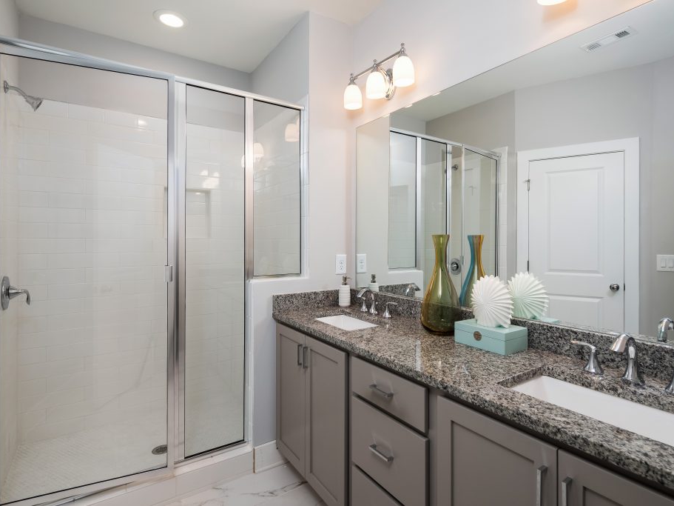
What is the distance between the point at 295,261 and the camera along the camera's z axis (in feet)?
7.21

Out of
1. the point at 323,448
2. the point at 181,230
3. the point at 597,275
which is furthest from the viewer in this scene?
the point at 181,230

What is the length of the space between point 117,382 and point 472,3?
2452 mm

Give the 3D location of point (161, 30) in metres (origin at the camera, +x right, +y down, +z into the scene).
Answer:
(-1.10, -1.40, 2.34)

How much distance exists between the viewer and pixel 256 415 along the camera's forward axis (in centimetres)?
204

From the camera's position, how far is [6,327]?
5.21 feet

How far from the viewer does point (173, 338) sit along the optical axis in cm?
189

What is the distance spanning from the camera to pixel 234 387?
6.70 feet

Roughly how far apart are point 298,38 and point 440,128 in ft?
3.83

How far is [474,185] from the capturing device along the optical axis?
5.13 ft

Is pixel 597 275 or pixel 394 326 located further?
pixel 394 326

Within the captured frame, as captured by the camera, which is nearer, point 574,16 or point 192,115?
point 574,16

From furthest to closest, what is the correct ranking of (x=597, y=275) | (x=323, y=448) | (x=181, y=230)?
1. (x=181, y=230)
2. (x=323, y=448)
3. (x=597, y=275)

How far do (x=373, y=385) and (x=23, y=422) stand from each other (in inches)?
63.5

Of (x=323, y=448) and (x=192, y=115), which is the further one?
(x=192, y=115)

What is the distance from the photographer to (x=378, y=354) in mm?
1251

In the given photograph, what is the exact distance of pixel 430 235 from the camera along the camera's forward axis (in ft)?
6.00

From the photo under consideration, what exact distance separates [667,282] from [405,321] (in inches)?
40.8

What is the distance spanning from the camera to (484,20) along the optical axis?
1500 millimetres

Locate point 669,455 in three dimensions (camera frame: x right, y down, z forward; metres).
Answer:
(0.60, 0.36, 0.62)

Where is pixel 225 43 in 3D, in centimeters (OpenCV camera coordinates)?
(-75, -142, 249)

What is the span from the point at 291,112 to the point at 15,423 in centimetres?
201

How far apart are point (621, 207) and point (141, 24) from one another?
8.91 ft
